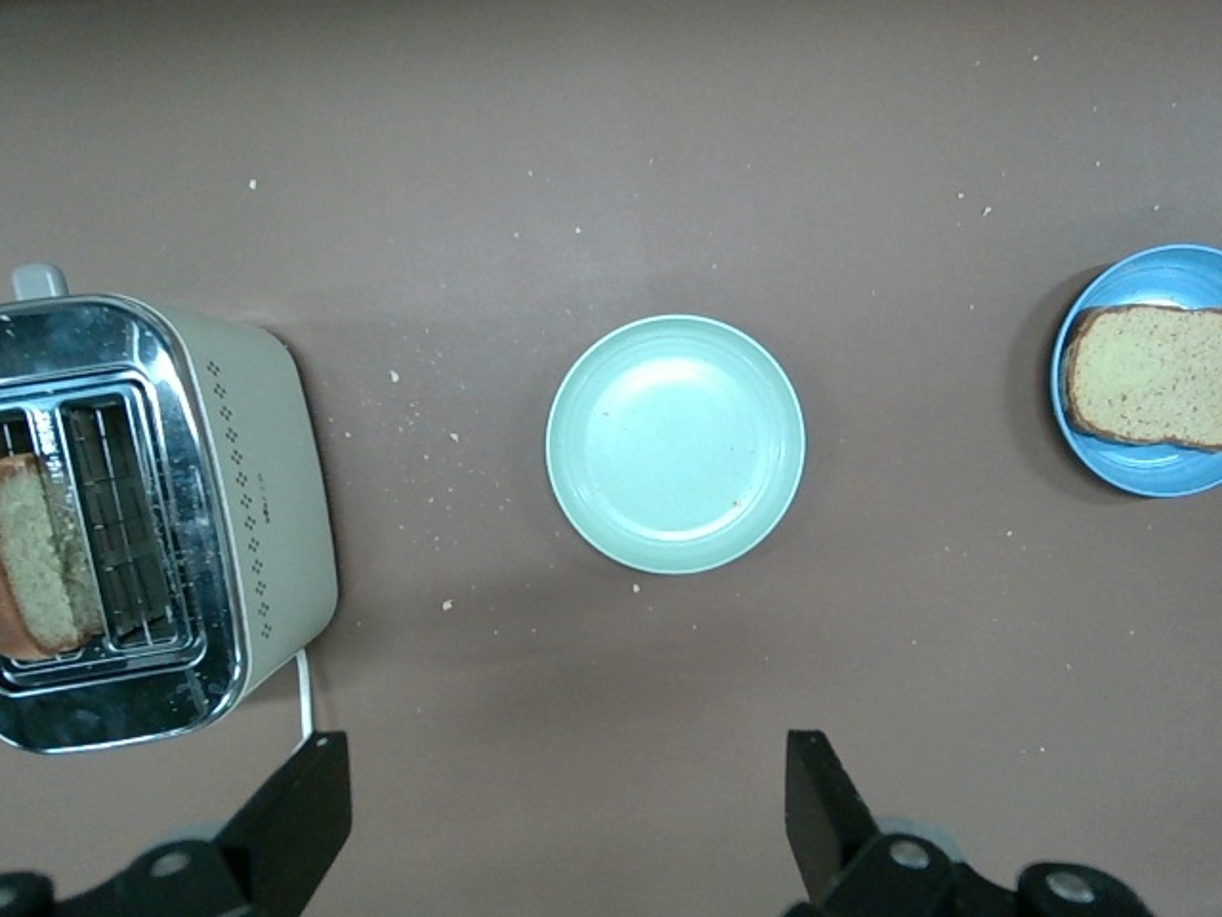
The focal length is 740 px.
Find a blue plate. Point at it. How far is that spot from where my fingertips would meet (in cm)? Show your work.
Where the fingertips would meet: at (570, 747), depth ≈ 16.4 cm
Blue plate: at (676, 438), depth ≈ 58.5 cm
Forward = object depth − fingertip depth = 58.5 − 16.4 = 42.1 cm
Right of the fingertips ≈ 5.7 cm
Down from the fingertips ≈ -8.5 cm
Distance = √(forward² + right² + down²) = √(42.1² + 5.7² + (-8.5)²) = 43.3 cm
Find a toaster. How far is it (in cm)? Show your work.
Pixel: (163, 419)
Edge pixels: (168, 308), (168, 736)
Apparent size = 736 − 308 = 428 px
True size ≈ 23.8 cm
Distance from the camera = focal length × true size / apparent size = 740 × 23.8 / 428 = 41.1 cm
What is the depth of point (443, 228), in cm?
56.8
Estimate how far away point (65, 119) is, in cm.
54.9
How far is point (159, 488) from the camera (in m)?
0.394
